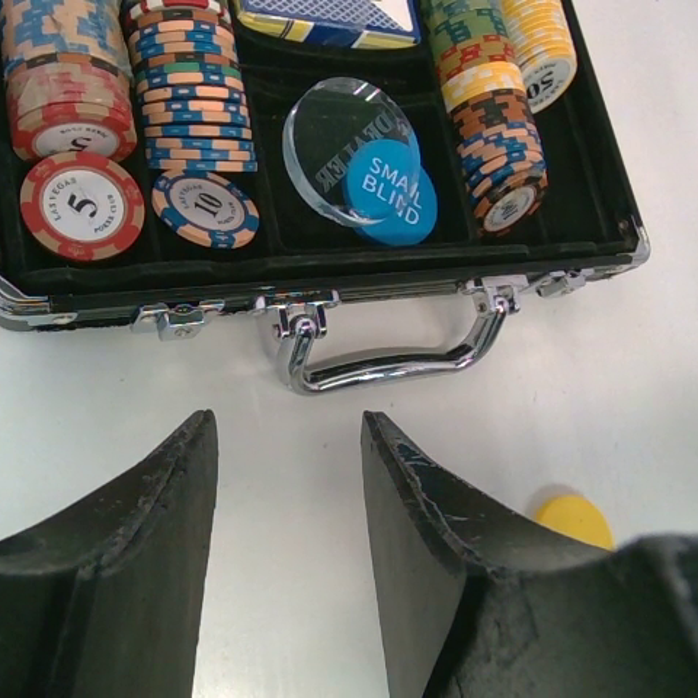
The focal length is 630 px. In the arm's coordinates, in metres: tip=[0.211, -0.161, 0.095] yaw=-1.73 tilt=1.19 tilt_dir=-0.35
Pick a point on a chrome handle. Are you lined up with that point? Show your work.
Chrome handle: at (303, 319)
Going straight down, the gripper lands at: (186, 459)
Error right in the image: about 0.031 m
Error up in the image: about 0.047 m
Image right, in the arm's axes = (cos(yaw), sin(yaw)) = (cos(-1.73), sin(-1.73)) = (-0.159, -0.987)
Image up, in the arm's axes = (-sin(yaw), cos(yaw)) = (0.987, -0.159)
Move = error right * image right + error up * image up = 0.031 * (-0.159, -0.987) + 0.047 * (0.987, -0.159) = (0.041, -0.038) m
Target = tip + move = (0.211, -0.161) + (0.041, -0.038) = (0.252, -0.199) m
Length of the move = sqrt(0.041^2 + (-0.038)^2) = 0.056 m
Lined up (within 0.02 m)? 0.056 >= 0.02, so no
